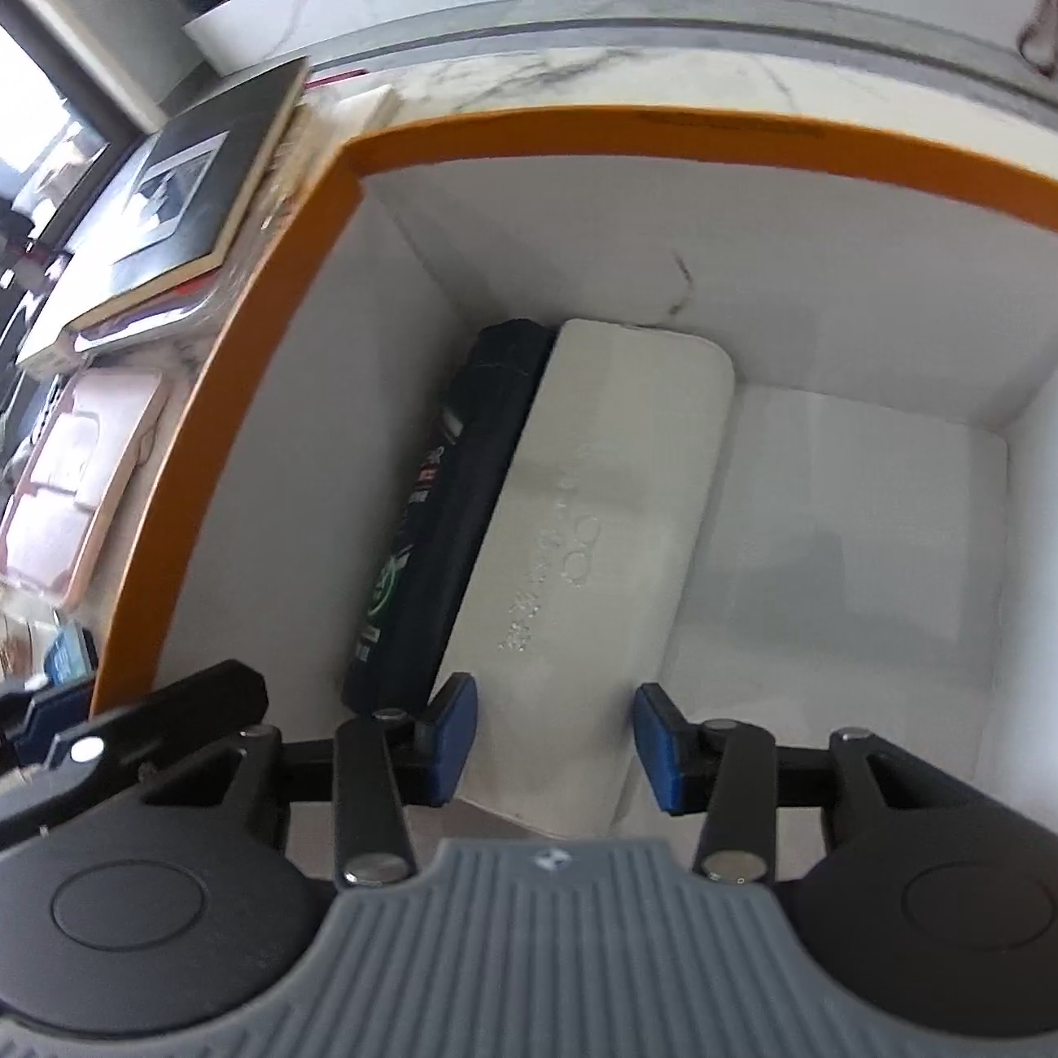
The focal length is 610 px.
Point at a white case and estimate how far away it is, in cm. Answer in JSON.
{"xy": [607, 504], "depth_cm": 17.3}
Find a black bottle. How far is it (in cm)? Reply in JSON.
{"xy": [437, 522], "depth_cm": 17.8}
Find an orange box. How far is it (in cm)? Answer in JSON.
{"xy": [567, 130], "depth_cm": 12.3}
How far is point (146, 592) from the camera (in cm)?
11.2
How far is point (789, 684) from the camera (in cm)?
17.1
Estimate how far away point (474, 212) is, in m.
0.157
